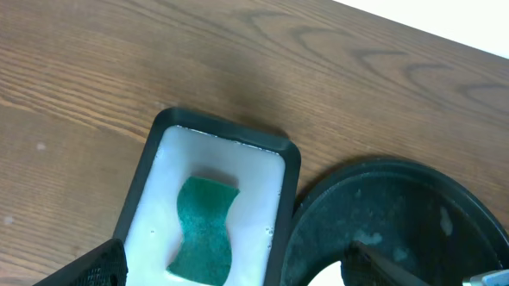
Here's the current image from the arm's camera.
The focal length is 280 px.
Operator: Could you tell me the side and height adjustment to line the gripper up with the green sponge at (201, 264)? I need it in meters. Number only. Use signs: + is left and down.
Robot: (0.036, 0.169)
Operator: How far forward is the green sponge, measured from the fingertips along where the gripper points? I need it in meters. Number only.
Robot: 0.151
